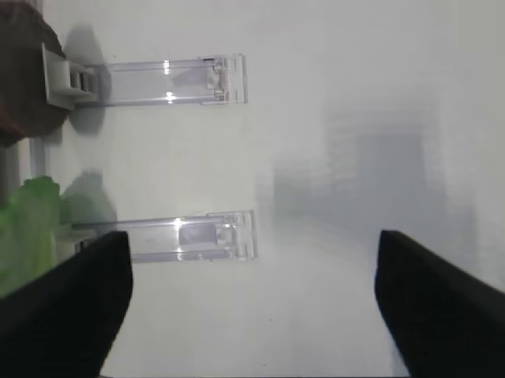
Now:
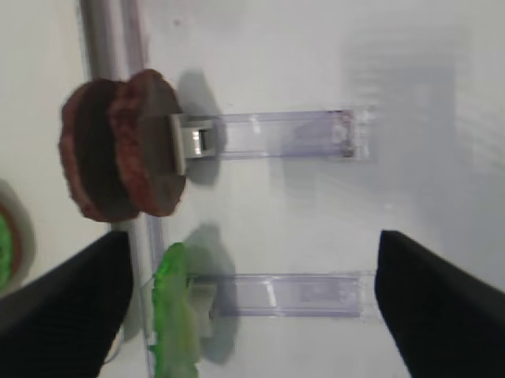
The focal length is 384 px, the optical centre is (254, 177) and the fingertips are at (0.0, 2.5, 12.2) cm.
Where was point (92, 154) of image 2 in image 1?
out of view
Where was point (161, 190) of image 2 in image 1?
[20, 107]
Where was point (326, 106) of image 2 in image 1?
[202, 56]
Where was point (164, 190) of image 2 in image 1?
[24, 109]
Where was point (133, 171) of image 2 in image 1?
out of view
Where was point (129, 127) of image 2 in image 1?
out of view
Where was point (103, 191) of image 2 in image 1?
out of view
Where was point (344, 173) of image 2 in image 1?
[217, 117]
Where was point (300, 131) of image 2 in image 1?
[178, 78]
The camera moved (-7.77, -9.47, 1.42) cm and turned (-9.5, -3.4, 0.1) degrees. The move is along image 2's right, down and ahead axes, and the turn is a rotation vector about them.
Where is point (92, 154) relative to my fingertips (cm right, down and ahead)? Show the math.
In image 1: out of view, so can't triangulate
Depth by eye ~ 21.6 cm
Right of the camera = (x - centre x) * depth / focal length = (92 - 254) * 21.6 / 384 = -9.1 cm
Down from the camera = (y - centre y) * depth / focal length = (154 - 177) * 21.6 / 384 = -1.3 cm
Offset = (right, down, depth) - fingertips = (-9.1, -1.3, 21.6) - (0.0, 2.5, 12.2) = (-9.1, -3.8, 9.4) cm
Would closing now pinch that exact spot? no
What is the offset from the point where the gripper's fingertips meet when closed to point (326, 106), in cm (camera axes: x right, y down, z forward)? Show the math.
In image 1: (202, 56)
Lens distortion: small
Corrected for the turn = (202, 56) rotated by (9.5, 3.4, -0.1) degrees = (222, -17)
Shift in y = -17 - 106 = -123 px
Pixels from centre = -17 - 177 = -194 px
Depth = (focal length * move down - pixels from centre * move ahead) / shift = (384 * (-9.47) - (-194) * 1.42) / (-123) = (-3636.48 - (-275.48)) / (-123) = -3361 / (-123) = 27.3 cm
Right of the camera = (x - centre x) * depth / focal length = (326 - 254) * 27.3 / 384 = 5.1 cm
Down from the camera = (y - centre y) * depth / focal length = (106 - 177) * 27.3 / 384 = -5.0 cm
Offset = (right, down, depth) - fingertips = (5.1, -5.0, 27.3) - (0.0, 2.5, 12.2) = (5.1, -7.5, 15.1) cm
Would closing now pinch that exact spot? no
